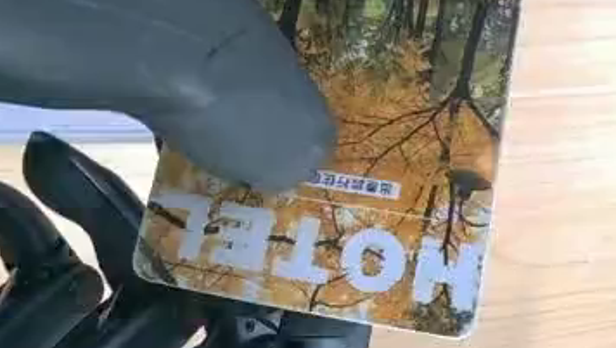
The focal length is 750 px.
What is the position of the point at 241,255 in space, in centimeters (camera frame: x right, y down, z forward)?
(-1.1, 1.3, 12.1)

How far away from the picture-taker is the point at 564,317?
15.69 inches

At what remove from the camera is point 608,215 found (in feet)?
1.23

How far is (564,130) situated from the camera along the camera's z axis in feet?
1.11

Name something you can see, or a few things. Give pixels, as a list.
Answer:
- card (357, 108)

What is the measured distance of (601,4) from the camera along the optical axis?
12.48 inches

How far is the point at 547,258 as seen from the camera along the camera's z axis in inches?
14.69

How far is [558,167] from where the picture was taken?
1.142ft

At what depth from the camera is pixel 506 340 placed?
38.9cm

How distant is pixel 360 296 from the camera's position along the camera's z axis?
118 millimetres

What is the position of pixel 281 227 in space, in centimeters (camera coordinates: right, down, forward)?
(-0.4, 0.9, 12.1)
